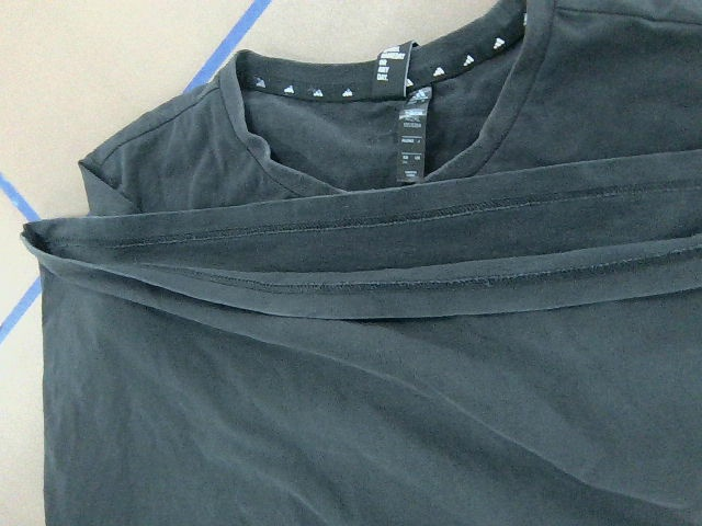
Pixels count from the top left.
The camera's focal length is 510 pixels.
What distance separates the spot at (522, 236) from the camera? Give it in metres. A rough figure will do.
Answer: Around 0.30 metres.
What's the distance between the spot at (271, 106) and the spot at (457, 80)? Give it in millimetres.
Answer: Looks like 119 millimetres.
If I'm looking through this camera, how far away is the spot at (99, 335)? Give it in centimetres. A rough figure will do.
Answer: 39 centimetres or so.
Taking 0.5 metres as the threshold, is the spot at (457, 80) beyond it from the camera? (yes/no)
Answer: No
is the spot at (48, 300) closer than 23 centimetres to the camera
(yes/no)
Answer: No
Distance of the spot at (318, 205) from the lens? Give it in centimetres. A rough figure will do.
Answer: Roughly 33 centimetres.
